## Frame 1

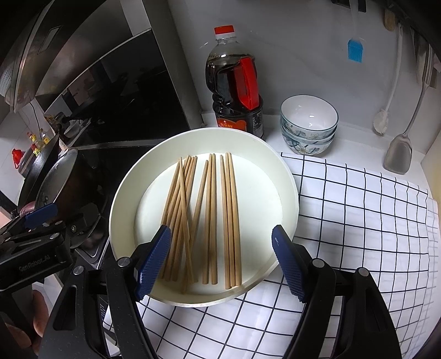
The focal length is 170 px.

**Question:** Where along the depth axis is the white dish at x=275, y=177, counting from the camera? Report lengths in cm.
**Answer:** 26.2 cm

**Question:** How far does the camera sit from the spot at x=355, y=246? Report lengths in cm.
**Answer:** 20.9 cm

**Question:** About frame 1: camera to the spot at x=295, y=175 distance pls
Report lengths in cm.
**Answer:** 29.7 cm

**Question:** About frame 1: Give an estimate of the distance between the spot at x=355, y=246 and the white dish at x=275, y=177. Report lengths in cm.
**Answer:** 18.8 cm

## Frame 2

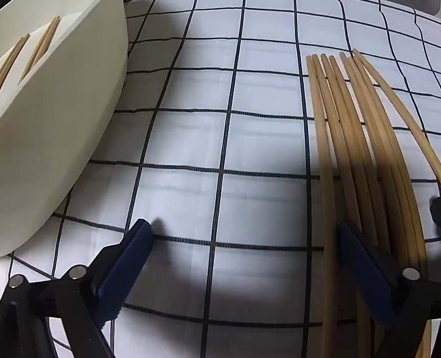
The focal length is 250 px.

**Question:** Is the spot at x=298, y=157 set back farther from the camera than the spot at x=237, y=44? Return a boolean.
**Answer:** False

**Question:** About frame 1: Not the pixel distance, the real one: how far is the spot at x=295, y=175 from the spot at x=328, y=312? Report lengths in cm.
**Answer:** 28.6 cm

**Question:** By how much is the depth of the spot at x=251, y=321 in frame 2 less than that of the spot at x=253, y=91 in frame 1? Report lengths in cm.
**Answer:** 14.6 cm

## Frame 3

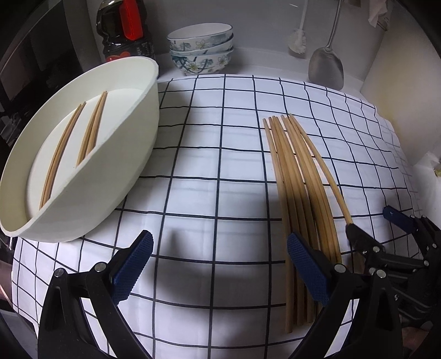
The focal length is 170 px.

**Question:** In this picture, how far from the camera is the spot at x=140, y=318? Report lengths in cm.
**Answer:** 9.8 cm

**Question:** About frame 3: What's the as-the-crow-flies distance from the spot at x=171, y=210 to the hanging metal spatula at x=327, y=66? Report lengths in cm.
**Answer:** 37.2 cm

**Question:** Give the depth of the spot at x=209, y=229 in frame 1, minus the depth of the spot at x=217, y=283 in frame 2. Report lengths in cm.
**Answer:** 14.4 cm

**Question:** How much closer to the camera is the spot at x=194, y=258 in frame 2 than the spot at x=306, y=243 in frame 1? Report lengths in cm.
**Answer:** 11.9 cm

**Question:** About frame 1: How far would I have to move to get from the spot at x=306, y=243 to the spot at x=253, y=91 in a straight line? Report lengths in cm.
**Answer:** 26.3 cm

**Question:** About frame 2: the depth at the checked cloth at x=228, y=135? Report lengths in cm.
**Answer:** 14.1 cm

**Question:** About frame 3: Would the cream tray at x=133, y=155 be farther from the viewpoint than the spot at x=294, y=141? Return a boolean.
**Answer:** False

